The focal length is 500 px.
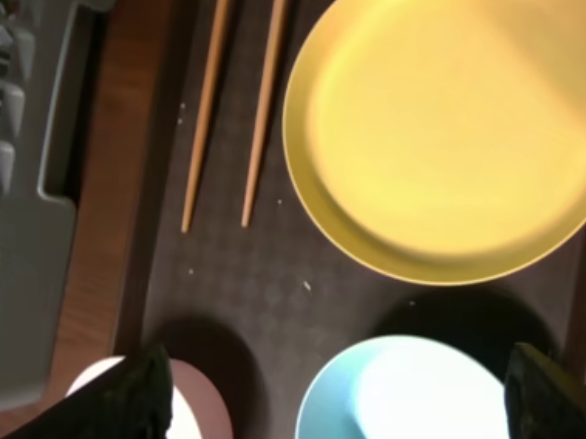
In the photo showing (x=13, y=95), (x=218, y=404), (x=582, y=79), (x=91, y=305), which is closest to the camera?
(x=582, y=79)

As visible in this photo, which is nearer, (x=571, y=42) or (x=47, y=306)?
(x=571, y=42)

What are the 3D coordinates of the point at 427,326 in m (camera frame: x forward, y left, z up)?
(0.279, -0.076, -0.060)

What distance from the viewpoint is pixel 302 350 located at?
0.314 m

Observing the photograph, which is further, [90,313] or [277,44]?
[90,313]

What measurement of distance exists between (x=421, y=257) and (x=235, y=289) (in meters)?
0.126

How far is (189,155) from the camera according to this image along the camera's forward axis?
1.175 ft

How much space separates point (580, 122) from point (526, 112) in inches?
1.07

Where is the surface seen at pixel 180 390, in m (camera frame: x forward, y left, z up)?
(0.303, 0.065, -0.100)

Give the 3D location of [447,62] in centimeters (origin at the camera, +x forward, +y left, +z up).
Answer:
(27.6, -8.8, 8.9)

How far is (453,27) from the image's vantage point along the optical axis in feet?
0.900

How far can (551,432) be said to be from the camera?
0.074 metres

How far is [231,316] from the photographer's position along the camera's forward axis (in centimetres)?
33.9

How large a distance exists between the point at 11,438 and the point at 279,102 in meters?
0.283

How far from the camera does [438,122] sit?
278 millimetres

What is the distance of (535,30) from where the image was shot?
0.836ft

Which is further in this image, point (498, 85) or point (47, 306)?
point (47, 306)

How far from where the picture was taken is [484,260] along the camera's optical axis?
10.29 inches

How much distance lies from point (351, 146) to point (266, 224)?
7.6 centimetres

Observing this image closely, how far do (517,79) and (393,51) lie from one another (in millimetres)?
73

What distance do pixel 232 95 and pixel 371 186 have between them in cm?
12.0

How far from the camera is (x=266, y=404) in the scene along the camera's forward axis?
1.063 ft

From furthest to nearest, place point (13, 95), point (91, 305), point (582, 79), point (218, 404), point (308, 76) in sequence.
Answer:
point (91, 305) > point (13, 95) > point (218, 404) > point (308, 76) > point (582, 79)
